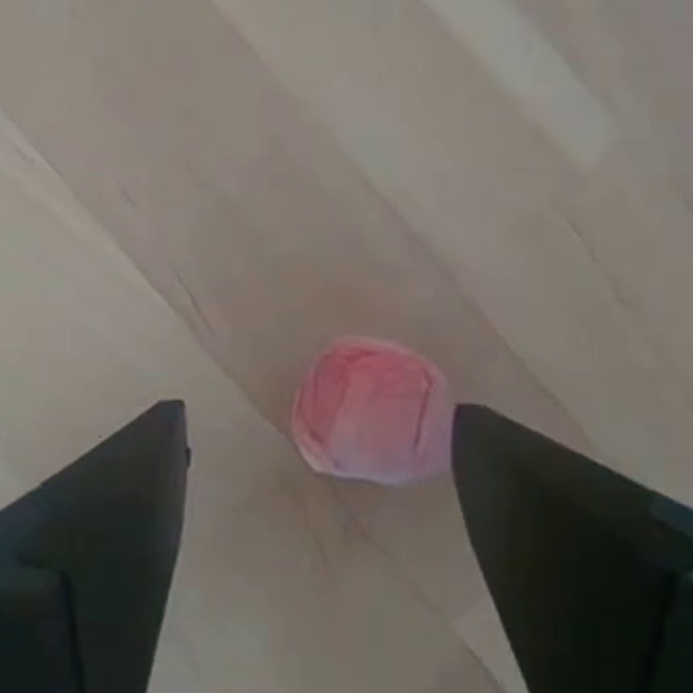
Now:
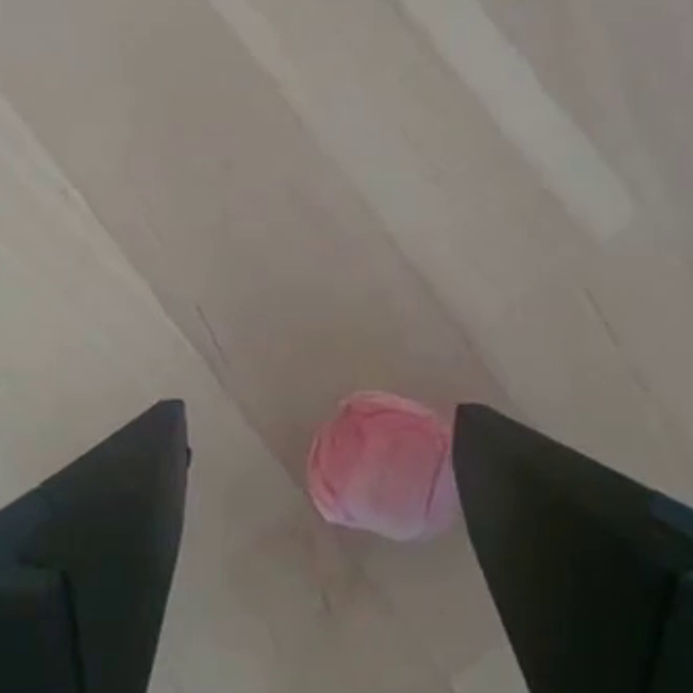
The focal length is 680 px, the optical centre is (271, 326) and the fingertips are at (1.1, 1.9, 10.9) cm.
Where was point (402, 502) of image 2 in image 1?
[389, 445]
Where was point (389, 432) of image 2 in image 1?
[372, 375]
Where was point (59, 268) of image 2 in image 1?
[35, 244]
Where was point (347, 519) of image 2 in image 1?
[335, 468]
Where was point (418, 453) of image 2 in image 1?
[403, 394]
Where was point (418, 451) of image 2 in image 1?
[402, 392]
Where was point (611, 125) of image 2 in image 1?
[592, 49]
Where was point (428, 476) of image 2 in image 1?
[414, 417]
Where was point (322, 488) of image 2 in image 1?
[308, 437]
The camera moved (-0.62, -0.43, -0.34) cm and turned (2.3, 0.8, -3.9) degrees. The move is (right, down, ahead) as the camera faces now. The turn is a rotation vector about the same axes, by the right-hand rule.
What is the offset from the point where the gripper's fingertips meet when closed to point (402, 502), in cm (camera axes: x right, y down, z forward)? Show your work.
In image 1: (389, 445)
Lens distortion: small
Corrected for the turn = (389, 445) rotated by (-2.3, -0.8, 3.9) degrees = (371, 481)
Parallax in x = 371 − 402 = -31 px
Pixels from centre = 371 − 271 = 100 px
Depth = (focal length × move right − pixels from centre × move ahead) / parallax = (680 × (-0.62) − 100 × (-0.34)) / (-31) = (-421.6 − (-34)) / (-31) = -387.6 / (-31) = 12.5 cm
Right of the camera = (x − centre x) × depth / focal length = (402 − 271) × 12.5 / 680 = 2.4 cm
Down from the camera = (y − centre y) × depth / focal length = (502 − 326) × 12.5 / 680 = 3.2 cm
Offset = (right, down, depth) − fingertips = (2.4, 3.2, 12.5) − (1.1, 1.9, 10.9) = (1.3, 1.3, 1.6) cm
Would the fingertips close on that exact spot? no
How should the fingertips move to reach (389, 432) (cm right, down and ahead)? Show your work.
In image 1: (372, 375)
Lens distortion: small
Corrected for the turn = (372, 375) rotated by (-2.3, -0.8, 3.9) degrees = (358, 409)
Parallax in x = 358 − 389 = -31 px
Pixels from centre = 358 − 271 = 87 px
Depth = (focal length × move right − pixels from centre × move ahead) / parallax = (680 × (-0.62) − 87 × (-0.34)) / (-31) = (-421.6 − (-29.58)) / (-31) = -392.02 / (-31) = 12.6 cm
Right of the camera = (x − centre x) × depth / focal length = (389 − 271) × 12.6 / 680 = 2.2 cm
Down from the camera = (y − centre y) × depth / focal length = (432 − 326) × 12.6 / 680 = 2.0 cm
Offset = (right, down, depth) − fingertips = (2.2, 2.0, 12.6) − (1.1, 1.9, 10.9) = (1.1, 0.1, 1.7) cm
Would the fingertips close on that exact spot? no
